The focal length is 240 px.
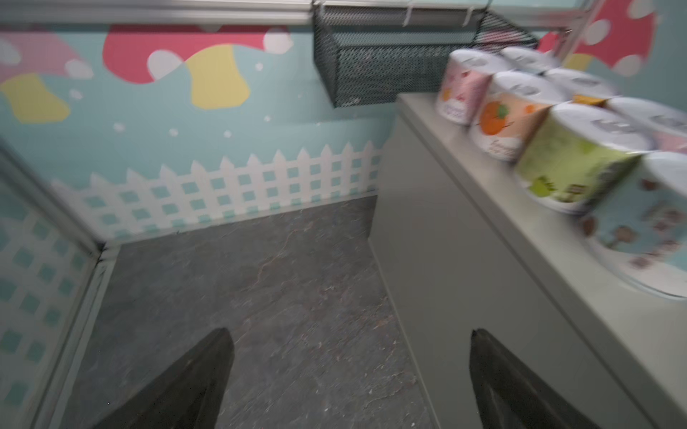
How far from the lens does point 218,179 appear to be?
1.888 ft

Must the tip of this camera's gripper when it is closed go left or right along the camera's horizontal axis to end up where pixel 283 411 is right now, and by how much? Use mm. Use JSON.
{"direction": "left", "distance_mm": 102}

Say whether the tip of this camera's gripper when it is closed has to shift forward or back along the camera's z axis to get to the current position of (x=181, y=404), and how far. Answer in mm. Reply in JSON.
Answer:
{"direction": "back", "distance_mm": 25}

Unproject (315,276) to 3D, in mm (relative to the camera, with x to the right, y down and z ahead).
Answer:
(-74, 145, 538)

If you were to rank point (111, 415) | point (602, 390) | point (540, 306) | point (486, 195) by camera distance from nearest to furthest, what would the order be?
1. point (111, 415)
2. point (602, 390)
3. point (540, 306)
4. point (486, 195)

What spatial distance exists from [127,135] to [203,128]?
0.132 metres

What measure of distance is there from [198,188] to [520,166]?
0.628m

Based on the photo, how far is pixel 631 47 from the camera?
1.745ft

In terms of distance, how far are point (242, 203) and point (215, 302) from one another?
0.248m

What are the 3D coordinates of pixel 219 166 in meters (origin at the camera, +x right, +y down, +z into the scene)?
(-0.298, -0.088, 0.557)

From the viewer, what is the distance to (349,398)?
1.301 ft

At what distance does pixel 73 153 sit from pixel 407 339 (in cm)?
70.1

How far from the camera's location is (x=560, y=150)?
198 mm

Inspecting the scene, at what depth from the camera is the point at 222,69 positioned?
442 mm

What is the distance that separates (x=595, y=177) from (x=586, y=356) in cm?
12.5

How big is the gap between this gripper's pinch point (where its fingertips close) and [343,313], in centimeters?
42.3

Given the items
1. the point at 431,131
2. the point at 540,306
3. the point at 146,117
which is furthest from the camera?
the point at 146,117

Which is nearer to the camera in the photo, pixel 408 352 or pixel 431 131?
pixel 431 131

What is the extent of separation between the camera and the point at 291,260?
56.2 cm

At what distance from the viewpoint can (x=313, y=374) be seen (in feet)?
1.361

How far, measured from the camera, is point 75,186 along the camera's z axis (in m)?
0.483

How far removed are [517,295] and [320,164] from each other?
524 millimetres

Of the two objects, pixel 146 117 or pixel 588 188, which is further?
pixel 146 117

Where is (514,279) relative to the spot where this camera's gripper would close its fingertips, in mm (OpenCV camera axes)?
(144, 8, 113)

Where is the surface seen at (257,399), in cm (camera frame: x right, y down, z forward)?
(-14.6, 29.1, 38.7)

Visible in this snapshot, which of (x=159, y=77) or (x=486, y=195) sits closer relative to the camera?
(x=486, y=195)

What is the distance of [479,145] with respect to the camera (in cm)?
27.2
